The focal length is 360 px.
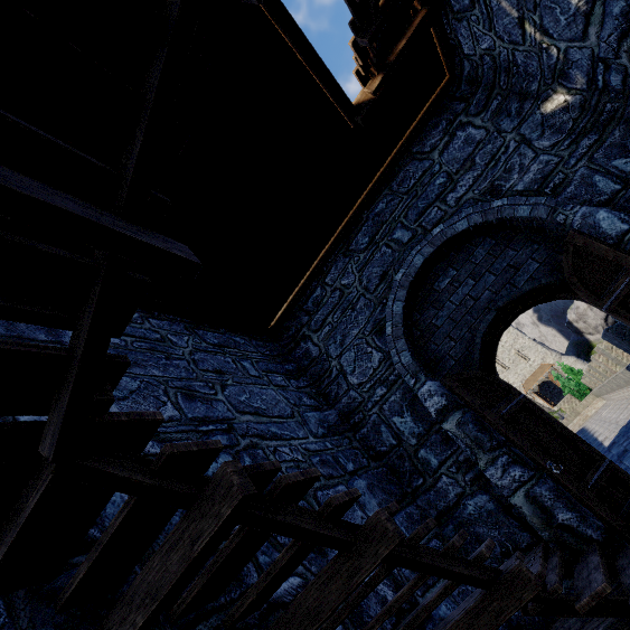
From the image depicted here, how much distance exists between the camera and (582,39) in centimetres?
433

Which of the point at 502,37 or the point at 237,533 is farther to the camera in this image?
the point at 502,37

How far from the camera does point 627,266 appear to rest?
4.40m

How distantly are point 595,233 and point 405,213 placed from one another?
2769mm

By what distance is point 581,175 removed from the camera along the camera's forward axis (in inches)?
199

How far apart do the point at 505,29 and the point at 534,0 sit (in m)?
0.65

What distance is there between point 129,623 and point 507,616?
104 inches

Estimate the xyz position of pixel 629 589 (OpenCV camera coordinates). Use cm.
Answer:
(268, 234, 311)

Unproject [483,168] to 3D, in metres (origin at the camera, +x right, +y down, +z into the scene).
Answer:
(2.72, -2.35, 5.82)

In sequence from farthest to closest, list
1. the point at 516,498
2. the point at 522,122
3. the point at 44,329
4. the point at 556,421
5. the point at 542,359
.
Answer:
the point at 542,359
the point at 522,122
the point at 556,421
the point at 516,498
the point at 44,329

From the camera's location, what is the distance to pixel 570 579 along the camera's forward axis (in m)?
4.23

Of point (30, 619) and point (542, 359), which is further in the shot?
point (542, 359)

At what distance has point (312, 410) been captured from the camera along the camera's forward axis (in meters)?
5.93

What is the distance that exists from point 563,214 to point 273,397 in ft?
15.8

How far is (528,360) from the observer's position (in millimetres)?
58296

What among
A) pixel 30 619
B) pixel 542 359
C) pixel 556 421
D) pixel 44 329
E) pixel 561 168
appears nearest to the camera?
pixel 30 619

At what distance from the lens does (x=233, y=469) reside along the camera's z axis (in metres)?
1.66

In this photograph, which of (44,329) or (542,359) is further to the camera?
(542,359)

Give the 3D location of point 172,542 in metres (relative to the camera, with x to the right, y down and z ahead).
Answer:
(-0.70, 1.12, 1.74)

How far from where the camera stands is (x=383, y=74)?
527 cm

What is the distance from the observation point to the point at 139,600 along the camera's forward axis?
179 centimetres

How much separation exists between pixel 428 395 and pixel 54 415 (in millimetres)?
4828

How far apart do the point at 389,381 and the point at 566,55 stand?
5.00 m
